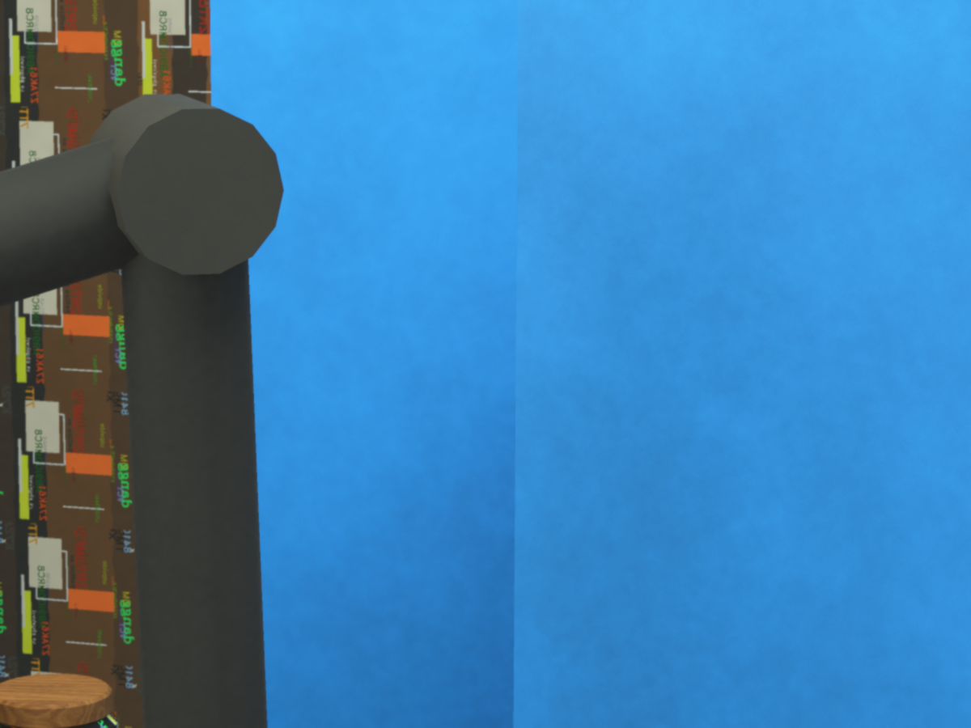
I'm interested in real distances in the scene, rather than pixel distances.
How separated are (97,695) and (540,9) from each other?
2.039 feet

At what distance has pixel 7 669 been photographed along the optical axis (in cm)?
423.7

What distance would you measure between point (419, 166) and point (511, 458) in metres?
0.172

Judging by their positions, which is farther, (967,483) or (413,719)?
(413,719)

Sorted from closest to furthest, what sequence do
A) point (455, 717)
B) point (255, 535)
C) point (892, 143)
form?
point (255, 535), point (892, 143), point (455, 717)

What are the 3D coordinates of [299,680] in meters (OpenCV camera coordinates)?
(-0.108, 0.184, 1.776)

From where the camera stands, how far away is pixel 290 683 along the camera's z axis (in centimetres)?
177.8

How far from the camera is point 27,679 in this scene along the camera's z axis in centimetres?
179.3

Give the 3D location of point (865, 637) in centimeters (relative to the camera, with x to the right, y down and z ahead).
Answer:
(15.8, 11.3, 126.8)

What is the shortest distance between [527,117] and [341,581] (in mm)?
512

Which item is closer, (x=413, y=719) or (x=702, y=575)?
(x=702, y=575)

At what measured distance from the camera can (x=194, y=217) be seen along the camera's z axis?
110.2cm

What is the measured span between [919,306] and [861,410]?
2.01 inches

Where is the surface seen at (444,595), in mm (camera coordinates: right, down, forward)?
(-23, 132, 1745)

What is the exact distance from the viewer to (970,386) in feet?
4.029

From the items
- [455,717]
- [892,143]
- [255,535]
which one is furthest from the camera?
[455,717]

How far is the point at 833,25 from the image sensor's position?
1236 millimetres

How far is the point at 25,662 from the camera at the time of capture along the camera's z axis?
4228mm

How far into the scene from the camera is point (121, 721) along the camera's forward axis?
165.39 inches

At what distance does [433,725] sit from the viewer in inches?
69.29

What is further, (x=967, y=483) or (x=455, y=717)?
(x=455, y=717)

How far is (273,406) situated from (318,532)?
0.077 meters

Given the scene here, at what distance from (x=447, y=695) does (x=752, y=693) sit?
479 millimetres
